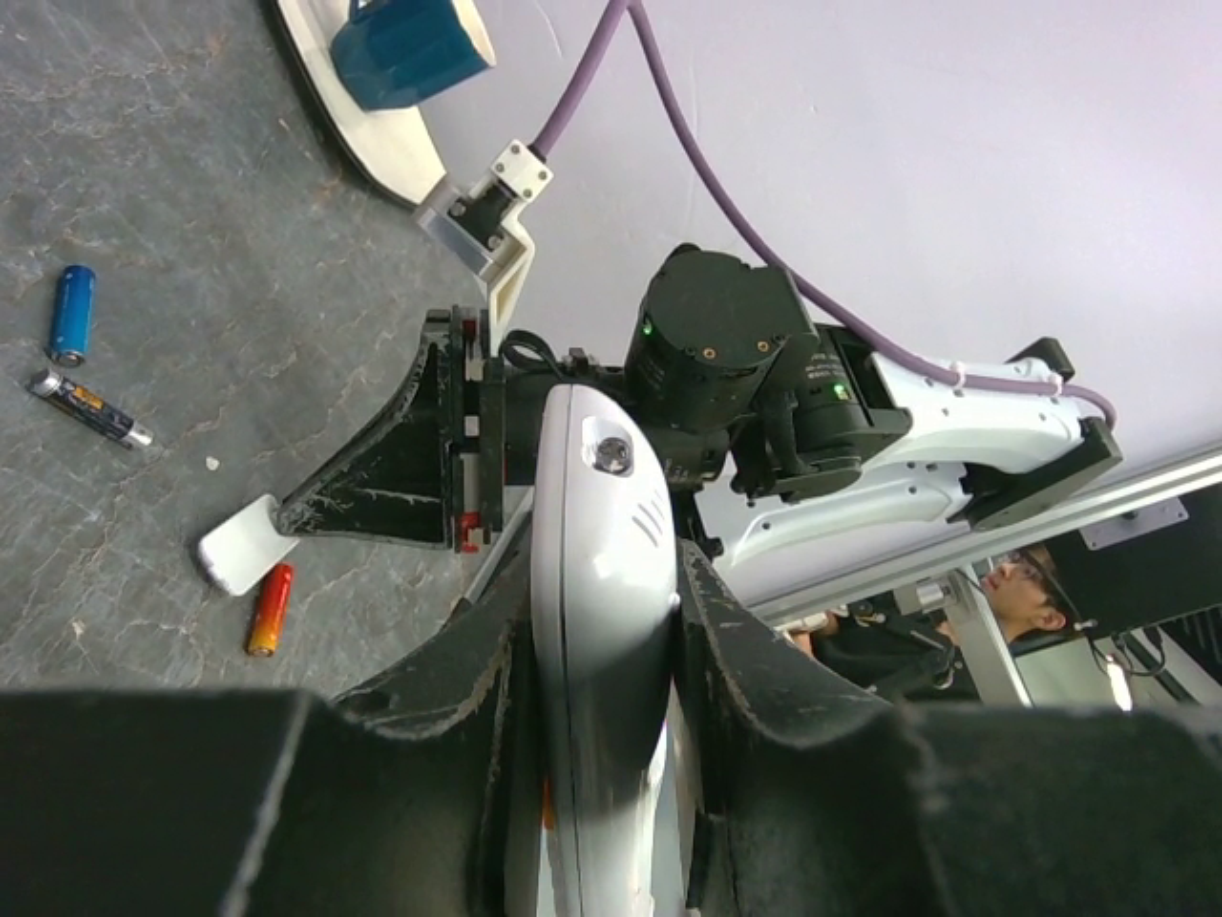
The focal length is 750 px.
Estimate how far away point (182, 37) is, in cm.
42.4
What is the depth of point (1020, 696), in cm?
99.3
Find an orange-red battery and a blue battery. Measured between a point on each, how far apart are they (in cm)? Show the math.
Orange-red battery: at (277, 583), depth ≈ 32.6 cm
Blue battery: at (73, 297), depth ≈ 28.0 cm
Difference in the image plane ≈ 12.9 cm
Depth difference = 32.6 - 28.0 = 4.6 cm
Distance = sqrt(difference in the image plane^2 + depth difference^2) = sqrt(12.9^2 + 4.6^2) = 13.7 cm
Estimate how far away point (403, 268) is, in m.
0.60
